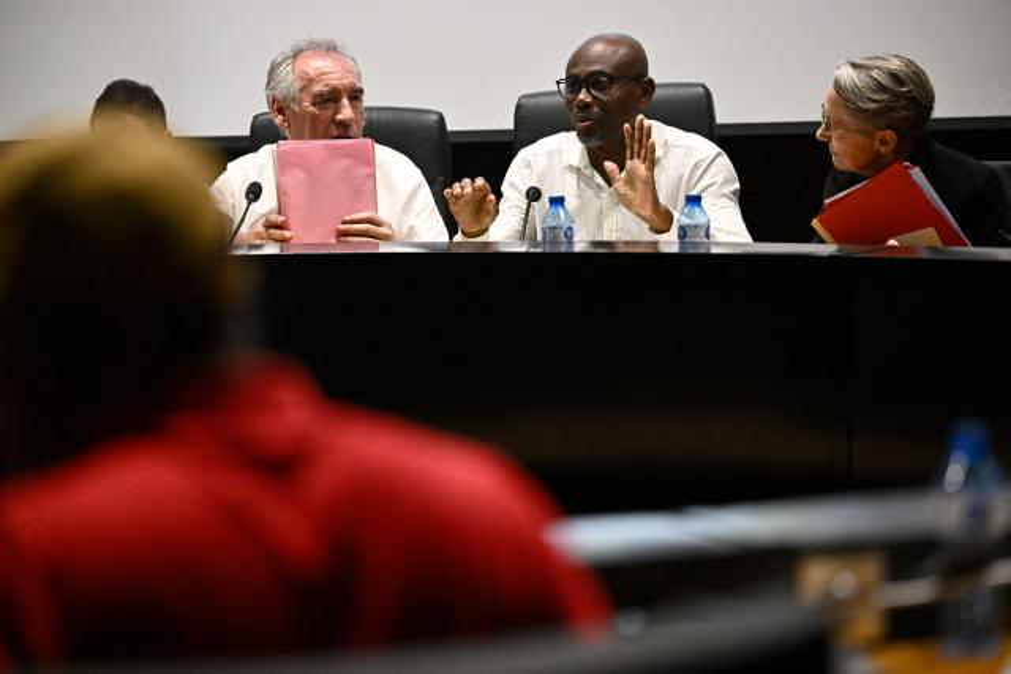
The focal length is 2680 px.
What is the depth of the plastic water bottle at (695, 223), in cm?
573.8
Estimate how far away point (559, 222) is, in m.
5.911
